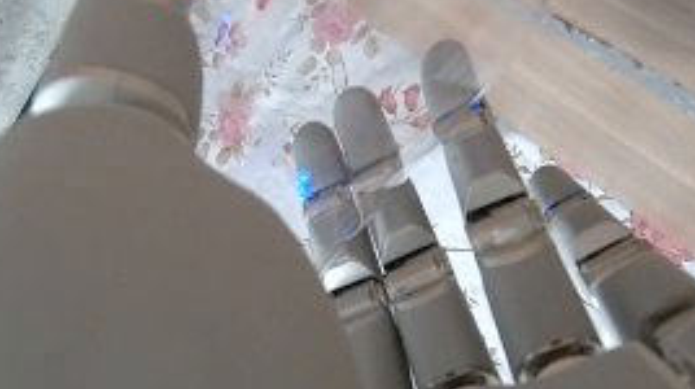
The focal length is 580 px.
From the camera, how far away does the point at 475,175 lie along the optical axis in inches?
5.52

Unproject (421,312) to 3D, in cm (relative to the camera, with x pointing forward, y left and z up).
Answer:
(12.5, -1.6, -2.4)

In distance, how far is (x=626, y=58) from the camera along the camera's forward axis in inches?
8.69

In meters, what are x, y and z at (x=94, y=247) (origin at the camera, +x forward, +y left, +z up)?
(0.052, 0.023, -0.005)

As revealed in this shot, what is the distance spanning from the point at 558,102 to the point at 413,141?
0.743 ft

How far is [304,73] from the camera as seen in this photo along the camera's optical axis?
0.435 feet

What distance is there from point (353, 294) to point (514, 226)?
0.039 meters

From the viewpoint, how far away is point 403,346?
12.5 cm

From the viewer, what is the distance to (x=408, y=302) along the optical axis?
12.7cm

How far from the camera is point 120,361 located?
0.047m

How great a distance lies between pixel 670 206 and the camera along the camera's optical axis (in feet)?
1.177

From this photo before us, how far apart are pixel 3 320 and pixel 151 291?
0.012 metres

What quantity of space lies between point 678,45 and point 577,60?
2.83 inches

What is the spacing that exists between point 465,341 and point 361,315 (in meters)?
0.024

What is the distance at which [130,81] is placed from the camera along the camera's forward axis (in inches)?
3.20

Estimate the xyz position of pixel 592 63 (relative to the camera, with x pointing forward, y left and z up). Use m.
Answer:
(0.250, -0.103, 0.049)

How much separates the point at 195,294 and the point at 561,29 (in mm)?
228

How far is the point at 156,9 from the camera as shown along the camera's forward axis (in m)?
0.093
